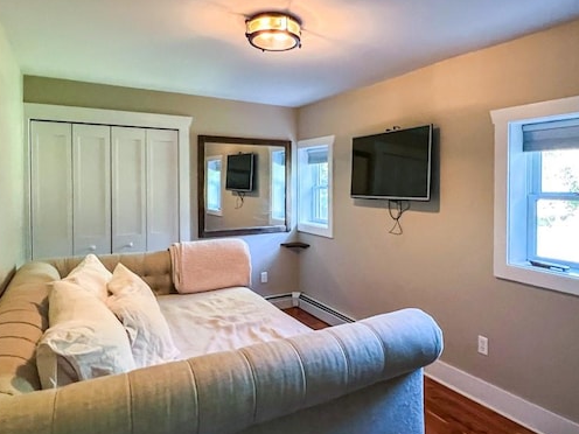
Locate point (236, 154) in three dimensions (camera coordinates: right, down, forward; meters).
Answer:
(-0.58, -0.69, 4.52)

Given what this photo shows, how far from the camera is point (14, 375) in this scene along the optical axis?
1.11 metres

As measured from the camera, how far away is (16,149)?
10.3ft

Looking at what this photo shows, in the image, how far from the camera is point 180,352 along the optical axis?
2018 millimetres

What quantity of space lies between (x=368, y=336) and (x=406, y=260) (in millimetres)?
2052

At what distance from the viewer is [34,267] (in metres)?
2.48

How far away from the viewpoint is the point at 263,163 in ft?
15.4

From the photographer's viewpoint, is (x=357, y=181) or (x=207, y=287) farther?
(x=357, y=181)

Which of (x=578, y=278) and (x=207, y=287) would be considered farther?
(x=207, y=287)

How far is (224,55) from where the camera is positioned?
113 inches

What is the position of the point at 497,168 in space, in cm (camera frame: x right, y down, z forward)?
(135, -31, 251)

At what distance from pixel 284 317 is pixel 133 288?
900mm

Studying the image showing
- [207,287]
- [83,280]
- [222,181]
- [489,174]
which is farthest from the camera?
[222,181]

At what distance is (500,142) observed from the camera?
2498 mm

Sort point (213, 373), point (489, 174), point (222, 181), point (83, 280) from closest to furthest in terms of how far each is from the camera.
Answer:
1. point (213, 373)
2. point (83, 280)
3. point (489, 174)
4. point (222, 181)

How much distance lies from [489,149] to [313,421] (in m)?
2.11

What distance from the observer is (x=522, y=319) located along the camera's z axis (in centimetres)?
240

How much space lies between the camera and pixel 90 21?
2.36 metres

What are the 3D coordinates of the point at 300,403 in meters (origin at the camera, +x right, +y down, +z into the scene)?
(0.04, 0.57, 1.21)

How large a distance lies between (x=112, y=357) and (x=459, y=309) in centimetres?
235

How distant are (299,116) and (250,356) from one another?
3971mm

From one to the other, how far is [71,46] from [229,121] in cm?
184
